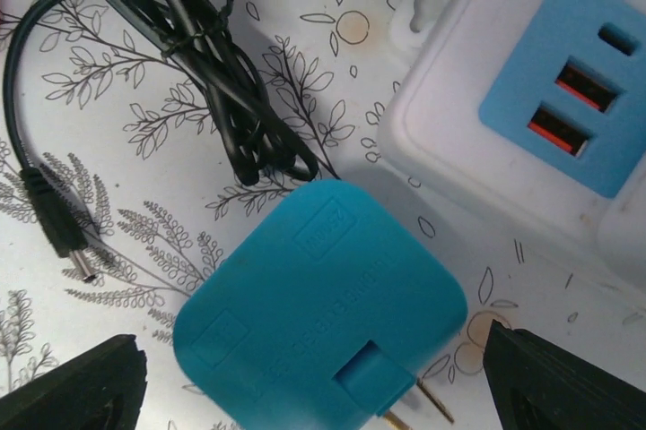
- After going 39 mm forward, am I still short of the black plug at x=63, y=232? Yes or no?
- no
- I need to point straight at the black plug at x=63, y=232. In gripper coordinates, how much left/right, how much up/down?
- 71 mm left and 23 mm up
